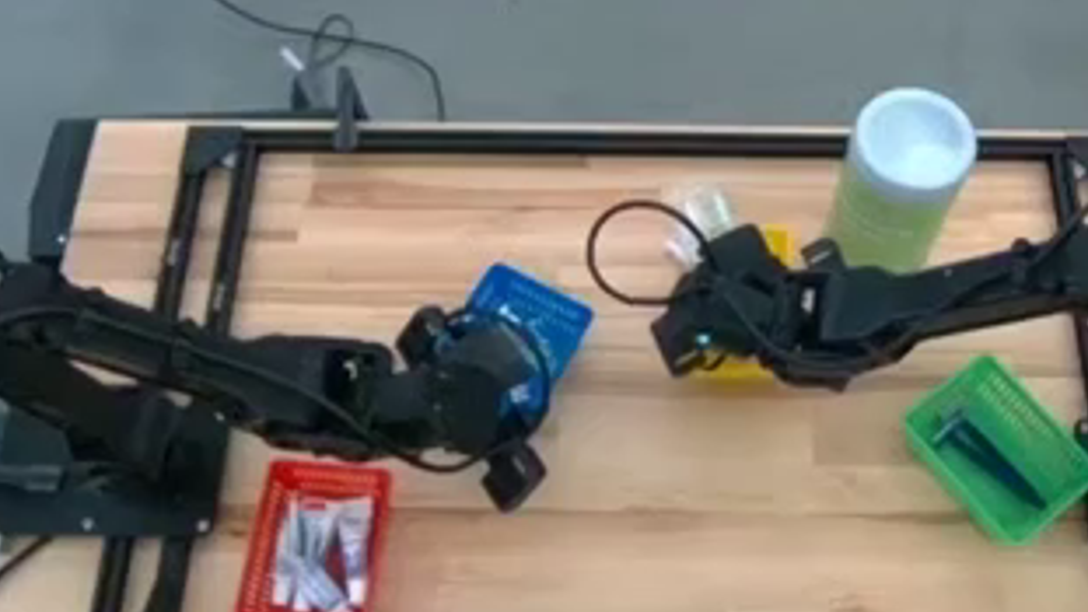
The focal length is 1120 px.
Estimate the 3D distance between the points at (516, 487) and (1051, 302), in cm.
41.9
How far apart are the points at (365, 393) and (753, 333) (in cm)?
29.5
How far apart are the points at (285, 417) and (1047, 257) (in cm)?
52.1
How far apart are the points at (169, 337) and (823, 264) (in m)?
0.54
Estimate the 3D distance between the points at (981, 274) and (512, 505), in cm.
39.8
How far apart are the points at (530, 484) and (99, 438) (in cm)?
34.2
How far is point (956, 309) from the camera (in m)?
0.76
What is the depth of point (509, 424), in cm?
90.6
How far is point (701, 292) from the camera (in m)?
0.86
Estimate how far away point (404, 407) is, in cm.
78.0
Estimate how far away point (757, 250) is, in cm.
94.4
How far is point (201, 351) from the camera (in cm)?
74.4
